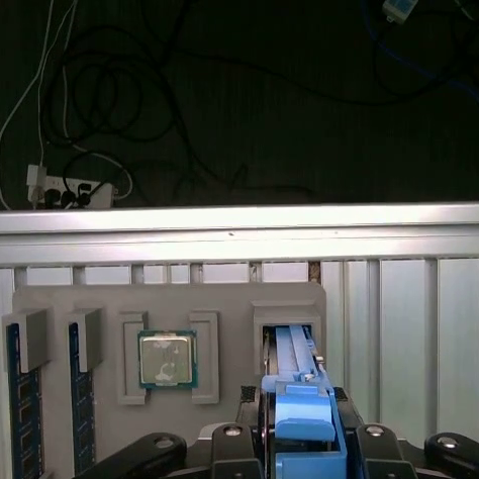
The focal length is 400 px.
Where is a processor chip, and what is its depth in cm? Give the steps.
Pixel: (166, 353)
Endpoints: (139, 359), (195, 359)
Size in the image = 195 - 139 = 56 px
True size ≈ 3.5 cm
Distance = focal length · true size / size in the image = 400 · 3.5 / 56 = 25.0 cm
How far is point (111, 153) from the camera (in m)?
1.084
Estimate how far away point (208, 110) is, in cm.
107.8
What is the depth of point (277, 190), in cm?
108.8
